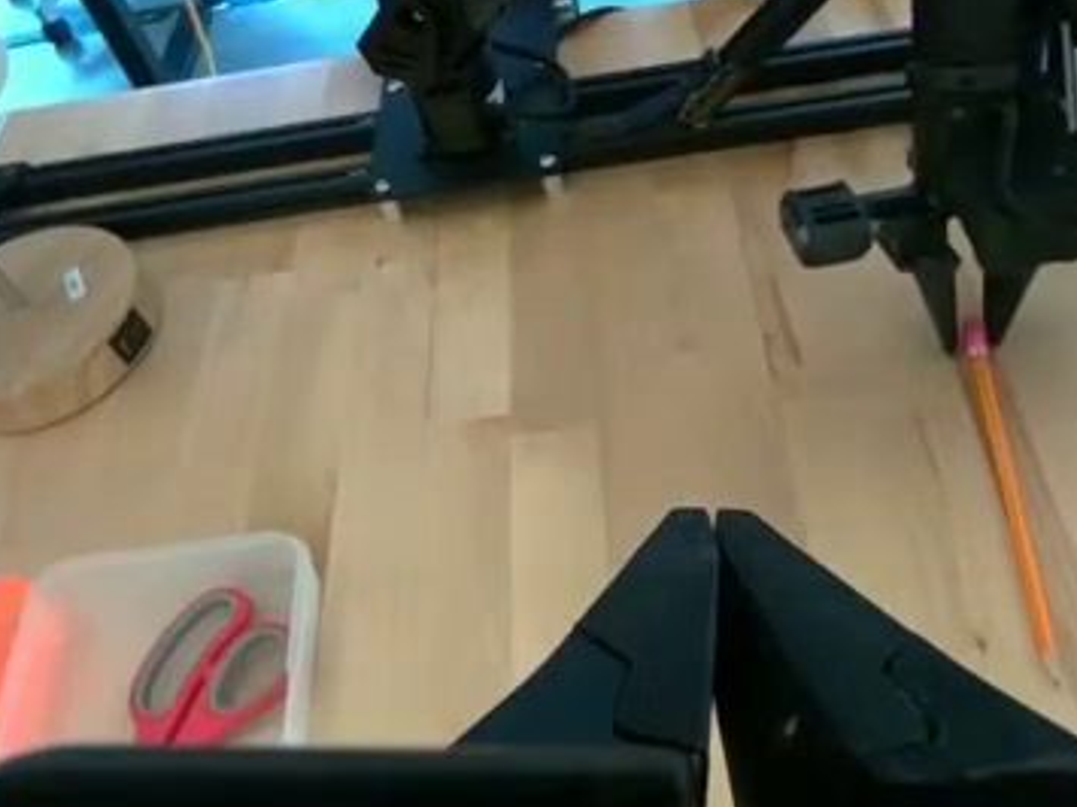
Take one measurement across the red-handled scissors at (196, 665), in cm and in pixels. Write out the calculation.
Real span ≈ 6.7 cm
Endpoints: (144, 665), (283, 665)
Apparent span = 283 - 144 = 139 px
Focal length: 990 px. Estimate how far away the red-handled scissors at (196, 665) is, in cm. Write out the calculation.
Depth = focal length * real span / apparent span = 990 * 6.7 / 139 = 47.7 cm
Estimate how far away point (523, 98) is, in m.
0.634
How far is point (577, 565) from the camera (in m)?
0.471
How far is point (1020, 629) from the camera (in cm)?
42.6
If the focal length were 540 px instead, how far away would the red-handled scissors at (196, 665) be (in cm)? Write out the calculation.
Depth = focal length * real span / apparent span = 540 * 6.7 / 139 = 26.0 cm
